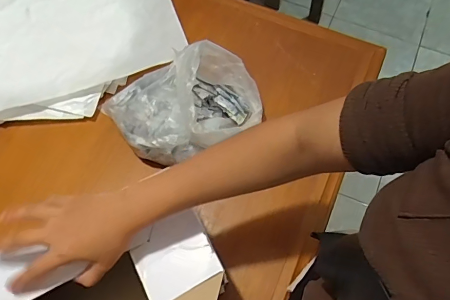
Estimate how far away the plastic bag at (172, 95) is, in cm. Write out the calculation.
Endpoints: (130, 147), (246, 69)
True size ≈ 21.2 cm
Size in the image = √((246 − 130)² + (147 − 69)²) = 140 px
Focal length ≈ 390 px
Depth = focal length × true size ÷ size in the image = 390 × 21.2 ÷ 140 = 59.1 cm
